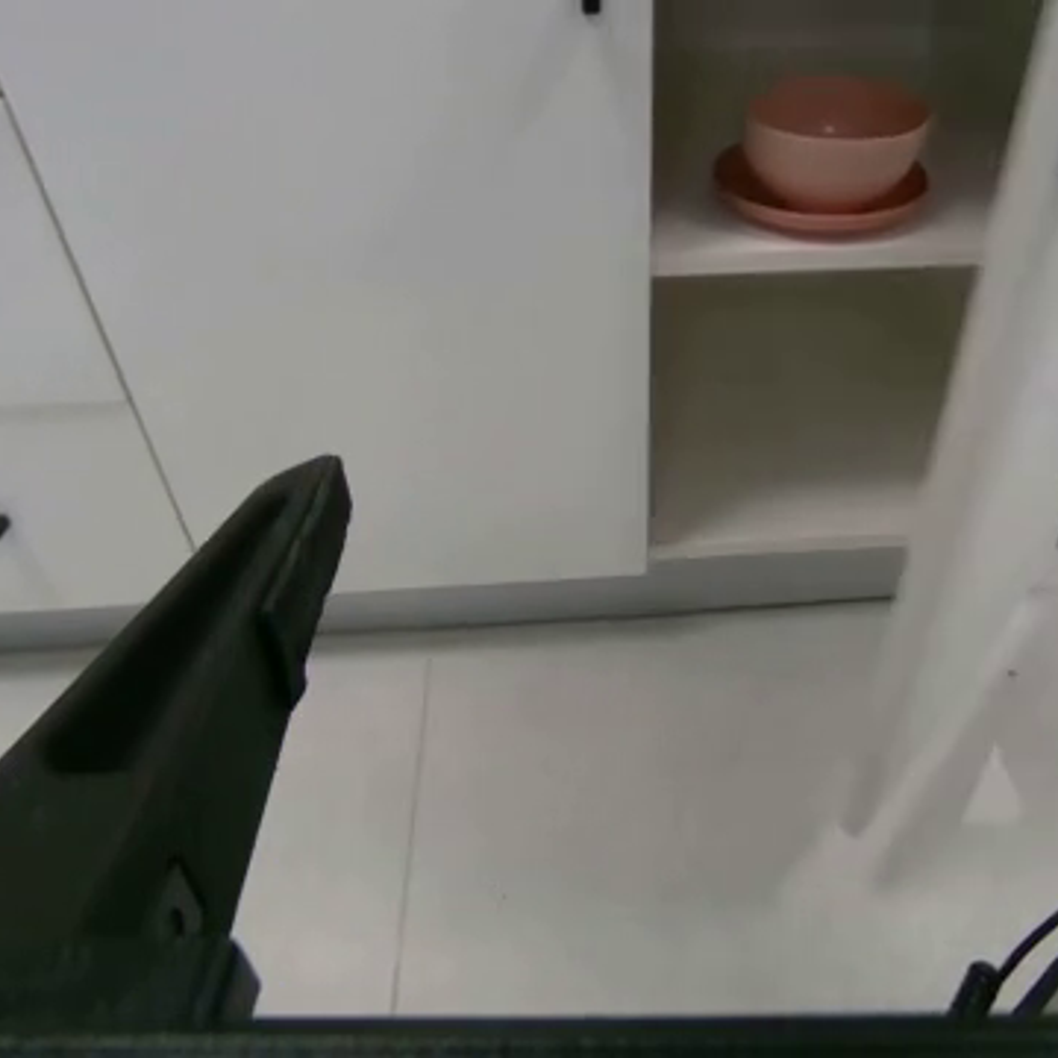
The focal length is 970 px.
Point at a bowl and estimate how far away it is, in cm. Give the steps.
Position in the image: (841, 148)
Opposite edges: (745, 144), (924, 144)
Size in pixels = 924 − 745 = 179 px
Physical size ≈ 13.0 cm
Depth = focal length × physical size / size in pixels = 970 × 13.0 / 179 = 70.4 cm
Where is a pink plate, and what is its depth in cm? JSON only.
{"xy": [750, 201], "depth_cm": 72.4}
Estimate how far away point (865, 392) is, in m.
1.02
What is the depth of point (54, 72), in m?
0.56
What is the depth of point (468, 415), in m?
0.75
